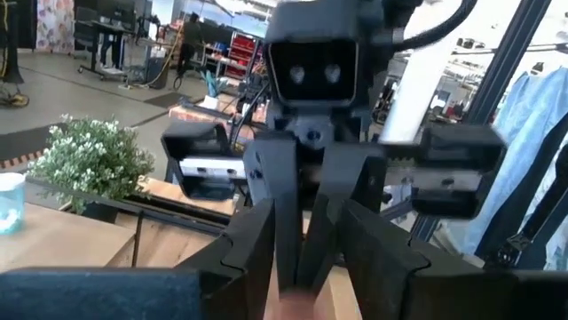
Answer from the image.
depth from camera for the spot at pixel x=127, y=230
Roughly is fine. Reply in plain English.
0.4 metres or so.
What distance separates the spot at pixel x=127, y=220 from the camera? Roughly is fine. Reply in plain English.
Approximately 0.6 metres.
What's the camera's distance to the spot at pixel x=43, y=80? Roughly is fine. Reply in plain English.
Around 4.2 metres.
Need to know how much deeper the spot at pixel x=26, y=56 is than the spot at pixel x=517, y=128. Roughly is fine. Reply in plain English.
2.7 metres.
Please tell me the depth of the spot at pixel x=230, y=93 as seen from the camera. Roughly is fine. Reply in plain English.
1.9 metres, roughly.
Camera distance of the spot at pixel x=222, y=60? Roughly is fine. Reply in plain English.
Somewhere near 5.2 metres.
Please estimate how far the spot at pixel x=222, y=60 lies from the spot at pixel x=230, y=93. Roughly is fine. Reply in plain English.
They're about 3.6 metres apart.
